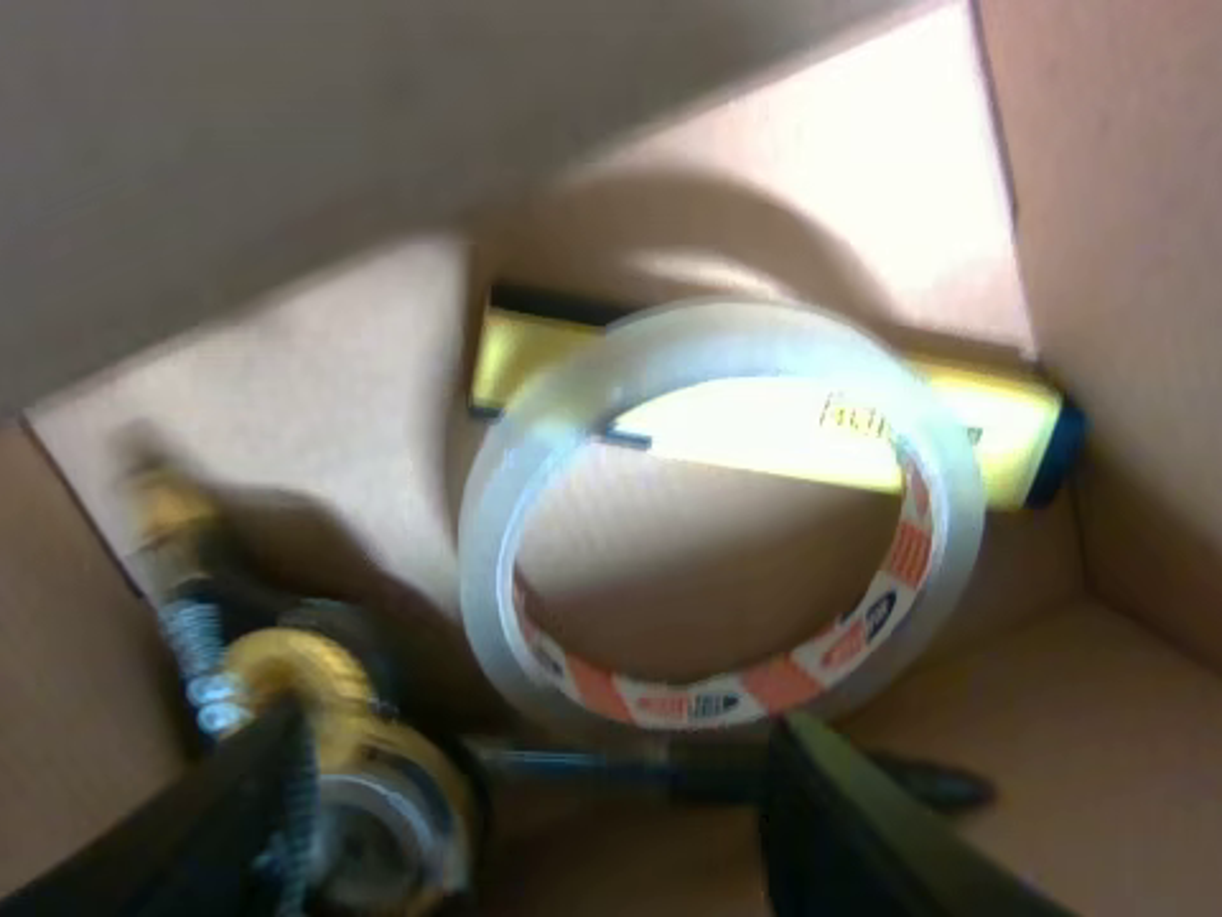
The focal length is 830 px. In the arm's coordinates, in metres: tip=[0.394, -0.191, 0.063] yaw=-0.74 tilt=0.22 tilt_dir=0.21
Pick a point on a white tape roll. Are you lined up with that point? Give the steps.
White tape roll: pixel (691, 342)
Where the gripper would land: (488, 575)
Gap right in the picture ≈ 0.030 m
Gap up in the picture ≈ 0.042 m
Picture right, in the arm's axes = (cos(yaw), sin(yaw)) = (cos(-0.74), sin(-0.74)) = (0.738, -0.674)
Picture up, in the arm's axes = (-sin(yaw), cos(yaw)) = (0.674, 0.738)
Move = gap right × picture right + gap up × picture up = 0.030 × (0.738, -0.674) + 0.042 × (0.674, 0.738) = (0.050, 0.011) m
Goal = tip + move = (0.394, -0.191) + (0.050, 0.011) = (0.444, -0.180) m
Distance to move = √(0.050² + 0.011²) = 0.051 m
Lined up (within 0.02 m)? 0.051 ≥ 0.02, so no
